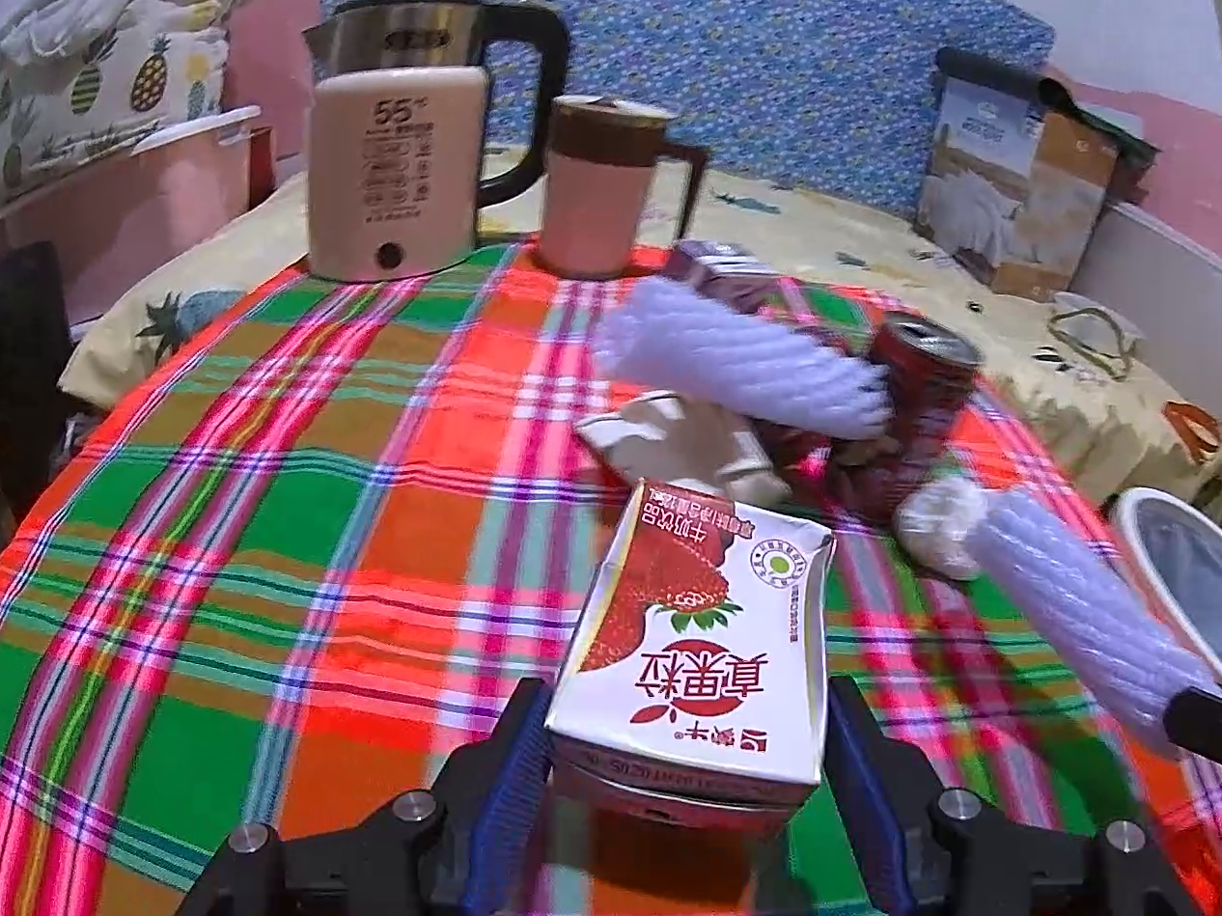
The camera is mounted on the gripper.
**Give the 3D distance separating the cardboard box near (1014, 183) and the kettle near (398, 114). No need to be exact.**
approximately 1303 mm

